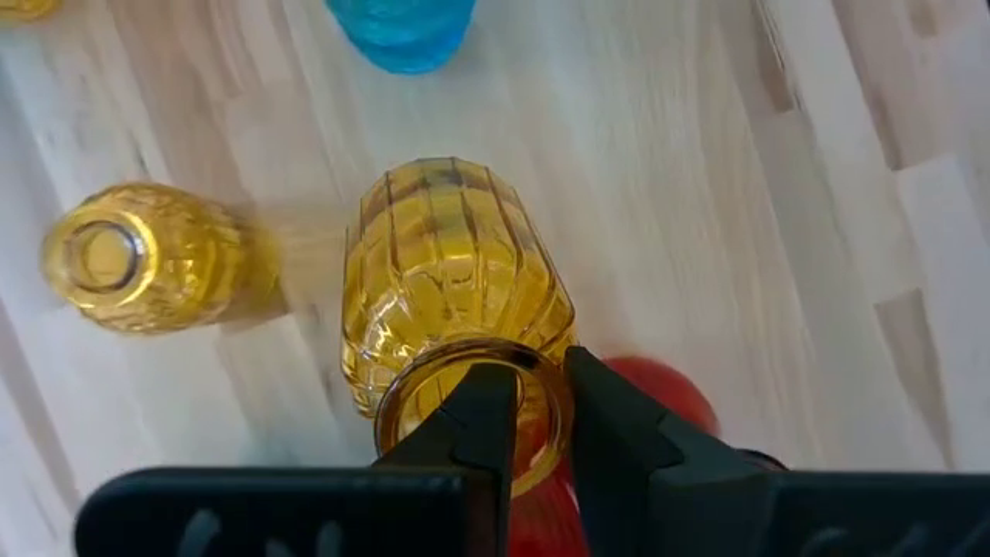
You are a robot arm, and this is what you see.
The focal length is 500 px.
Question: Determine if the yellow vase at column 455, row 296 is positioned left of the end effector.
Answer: yes

